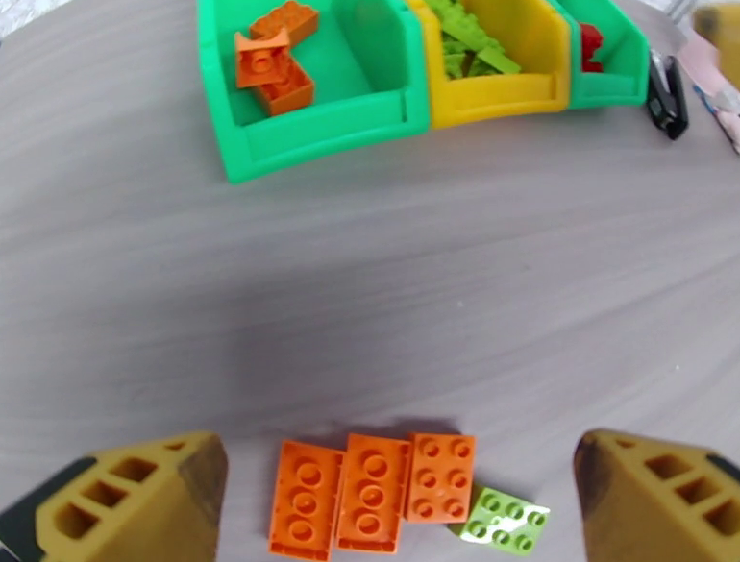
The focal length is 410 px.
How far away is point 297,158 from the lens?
0.208m

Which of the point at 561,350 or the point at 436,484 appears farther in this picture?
the point at 561,350

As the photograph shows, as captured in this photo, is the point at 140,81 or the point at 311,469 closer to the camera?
the point at 311,469

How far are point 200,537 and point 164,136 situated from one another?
24.5cm

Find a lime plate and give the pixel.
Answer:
[499,518]

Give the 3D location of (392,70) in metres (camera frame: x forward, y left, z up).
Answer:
(0.220, -0.013, 0.128)

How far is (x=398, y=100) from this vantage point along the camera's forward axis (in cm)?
21.1

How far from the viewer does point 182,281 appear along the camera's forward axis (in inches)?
8.20

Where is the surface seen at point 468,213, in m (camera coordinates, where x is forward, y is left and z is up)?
(0.246, -0.062, 0.042)

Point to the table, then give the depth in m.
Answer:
(374,305), 0.221 m

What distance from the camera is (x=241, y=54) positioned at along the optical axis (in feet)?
0.645

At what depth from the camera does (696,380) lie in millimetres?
236

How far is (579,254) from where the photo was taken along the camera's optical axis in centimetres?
25.0

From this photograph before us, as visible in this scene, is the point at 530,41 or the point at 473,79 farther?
the point at 530,41

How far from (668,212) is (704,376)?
0.152 m

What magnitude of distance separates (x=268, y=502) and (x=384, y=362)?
0.101 m

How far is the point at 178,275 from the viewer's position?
8.23 inches

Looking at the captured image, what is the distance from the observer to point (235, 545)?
0.169 m

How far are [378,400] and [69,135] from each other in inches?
11.64
